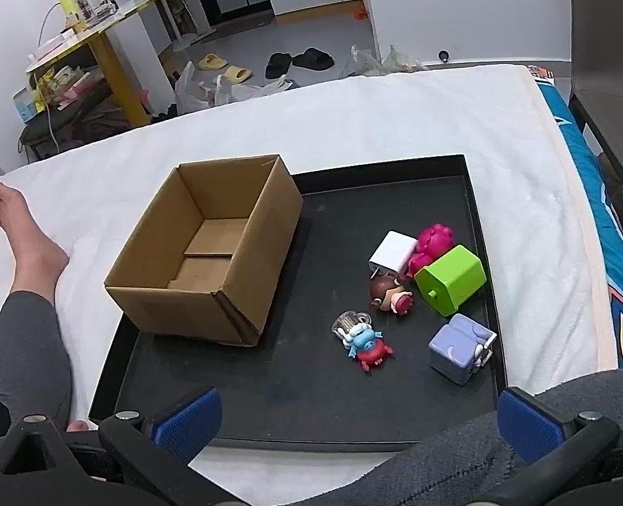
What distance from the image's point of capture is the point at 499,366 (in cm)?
32.8

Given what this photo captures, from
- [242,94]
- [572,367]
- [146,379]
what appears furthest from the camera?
[242,94]

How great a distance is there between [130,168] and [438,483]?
0.81m

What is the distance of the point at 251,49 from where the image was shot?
238.3 cm

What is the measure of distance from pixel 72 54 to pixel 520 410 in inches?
81.14

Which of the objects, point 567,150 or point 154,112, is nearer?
point 567,150

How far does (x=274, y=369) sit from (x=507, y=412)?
316 mm

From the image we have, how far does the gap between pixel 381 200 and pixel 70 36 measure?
1.42m

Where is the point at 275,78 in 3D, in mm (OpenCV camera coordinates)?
(-186, -838, 1960)

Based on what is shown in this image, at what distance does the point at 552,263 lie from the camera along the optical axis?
38.6cm

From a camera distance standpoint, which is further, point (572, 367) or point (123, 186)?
point (123, 186)

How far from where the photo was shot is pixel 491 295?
0.37m

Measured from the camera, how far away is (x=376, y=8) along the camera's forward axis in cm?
143.5

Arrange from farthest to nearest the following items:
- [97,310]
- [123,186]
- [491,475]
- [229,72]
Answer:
[229,72]
[123,186]
[97,310]
[491,475]

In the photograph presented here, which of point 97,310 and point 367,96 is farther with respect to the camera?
point 367,96

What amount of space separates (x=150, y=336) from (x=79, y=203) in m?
0.47

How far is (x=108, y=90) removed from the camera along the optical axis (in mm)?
1612

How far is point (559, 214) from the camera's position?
1.408 feet

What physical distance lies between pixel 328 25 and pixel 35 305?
2380 millimetres

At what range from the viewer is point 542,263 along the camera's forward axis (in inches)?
15.41

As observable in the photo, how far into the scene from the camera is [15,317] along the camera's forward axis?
495 millimetres

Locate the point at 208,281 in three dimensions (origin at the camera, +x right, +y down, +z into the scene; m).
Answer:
(-0.122, 0.032, 0.498)

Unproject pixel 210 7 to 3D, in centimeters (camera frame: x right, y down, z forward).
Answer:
(-85.6, -197.0, 300.9)
